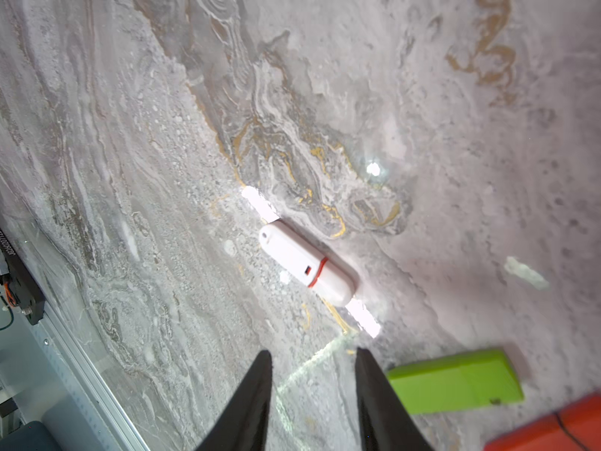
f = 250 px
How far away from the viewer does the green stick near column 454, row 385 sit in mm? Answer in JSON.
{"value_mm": 109}
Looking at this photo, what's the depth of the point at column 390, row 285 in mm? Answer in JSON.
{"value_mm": 120}
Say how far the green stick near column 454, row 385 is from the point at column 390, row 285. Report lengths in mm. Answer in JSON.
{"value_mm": 47}
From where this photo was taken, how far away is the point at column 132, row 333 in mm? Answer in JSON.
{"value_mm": 263}
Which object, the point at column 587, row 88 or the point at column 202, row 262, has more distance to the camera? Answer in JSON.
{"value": "point at column 202, row 262"}
